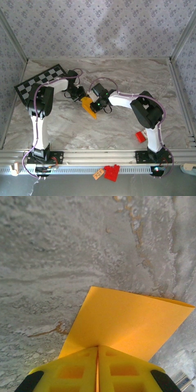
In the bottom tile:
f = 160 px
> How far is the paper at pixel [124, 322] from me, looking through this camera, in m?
The paper at pixel [124, 322] sits about 0.090 m away.
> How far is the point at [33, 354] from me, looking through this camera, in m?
The point at [33, 354] sits about 0.066 m away.
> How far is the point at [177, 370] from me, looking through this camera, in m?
The point at [177, 370] sits about 0.307 m away.
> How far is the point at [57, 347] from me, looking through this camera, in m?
The point at [57, 347] sits about 0.072 m away.
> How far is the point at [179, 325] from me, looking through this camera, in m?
The point at [179, 325] sits about 0.138 m away.
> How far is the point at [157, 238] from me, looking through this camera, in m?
The point at [157, 238] sits about 0.067 m away.
